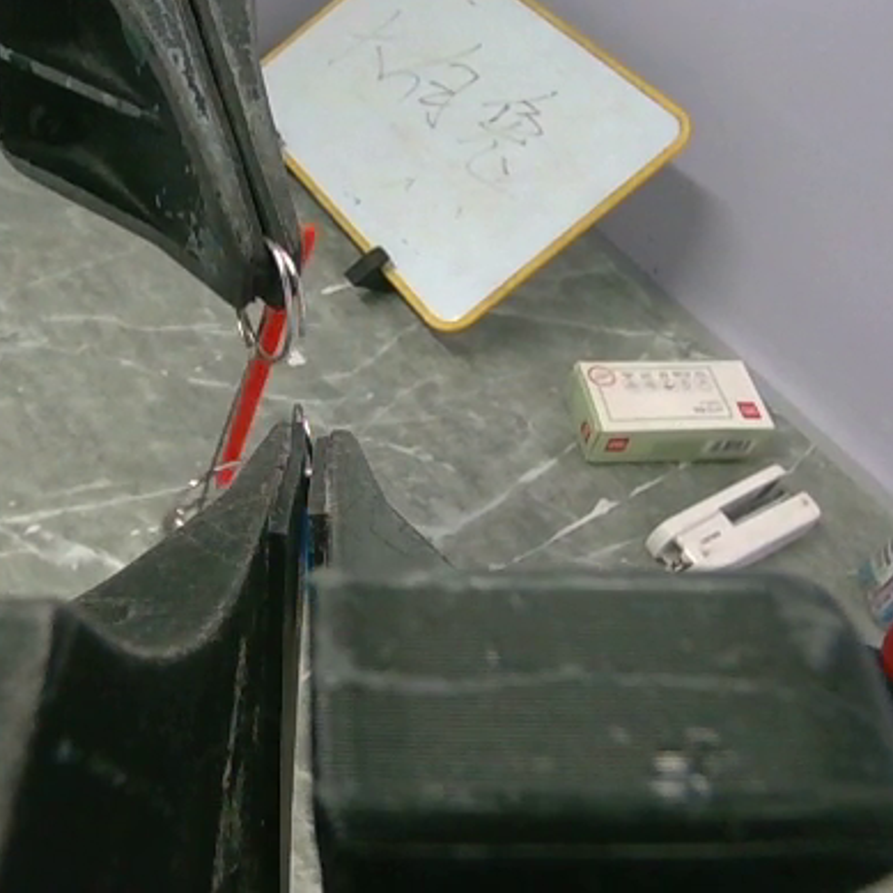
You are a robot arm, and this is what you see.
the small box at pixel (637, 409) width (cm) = 6
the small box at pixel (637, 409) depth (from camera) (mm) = 538
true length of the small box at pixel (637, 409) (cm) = 12
